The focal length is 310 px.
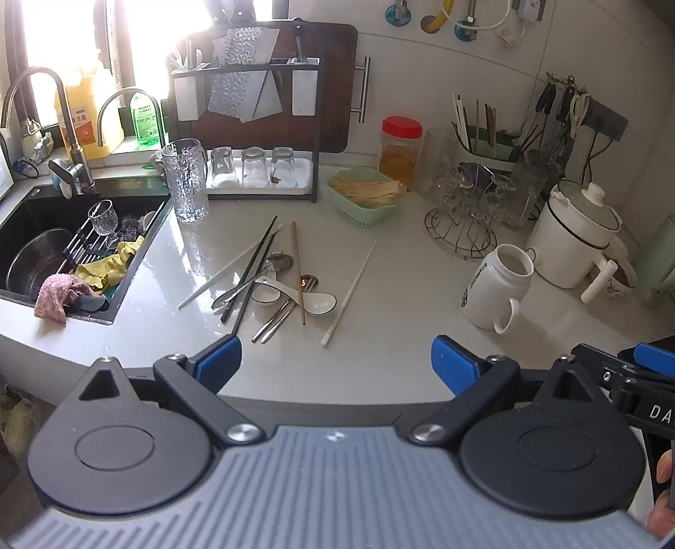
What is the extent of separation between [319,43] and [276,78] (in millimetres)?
102

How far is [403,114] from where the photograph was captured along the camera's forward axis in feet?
2.239

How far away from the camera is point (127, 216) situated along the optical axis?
2.194ft

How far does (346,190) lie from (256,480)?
612 mm

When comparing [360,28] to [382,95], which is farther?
[382,95]

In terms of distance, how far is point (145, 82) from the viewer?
0.682 meters

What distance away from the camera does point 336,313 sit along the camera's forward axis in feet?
1.572

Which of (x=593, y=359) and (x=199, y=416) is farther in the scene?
(x=593, y=359)

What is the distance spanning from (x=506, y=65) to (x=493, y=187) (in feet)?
1.056

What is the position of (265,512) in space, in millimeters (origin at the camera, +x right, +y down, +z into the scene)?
(-11, 39, 38)

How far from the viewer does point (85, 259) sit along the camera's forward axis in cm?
58.3

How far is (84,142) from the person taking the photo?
0.642 meters

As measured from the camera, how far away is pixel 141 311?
0.438m

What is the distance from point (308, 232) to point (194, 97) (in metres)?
0.346

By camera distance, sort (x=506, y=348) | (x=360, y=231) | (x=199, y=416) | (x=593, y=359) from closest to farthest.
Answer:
(x=199, y=416) → (x=593, y=359) → (x=506, y=348) → (x=360, y=231)

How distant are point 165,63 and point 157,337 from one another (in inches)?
19.11

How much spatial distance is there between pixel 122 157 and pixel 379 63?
742 mm

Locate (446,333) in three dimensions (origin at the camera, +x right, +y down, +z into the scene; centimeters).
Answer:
(17.0, 10.4, 46.8)

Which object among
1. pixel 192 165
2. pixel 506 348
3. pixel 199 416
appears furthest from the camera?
pixel 192 165

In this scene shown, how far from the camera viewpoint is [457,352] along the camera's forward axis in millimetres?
118

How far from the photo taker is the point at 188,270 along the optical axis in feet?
1.670

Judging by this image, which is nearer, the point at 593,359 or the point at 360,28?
the point at 593,359

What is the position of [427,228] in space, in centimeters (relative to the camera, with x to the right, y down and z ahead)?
(18.9, -8.0, 64.6)
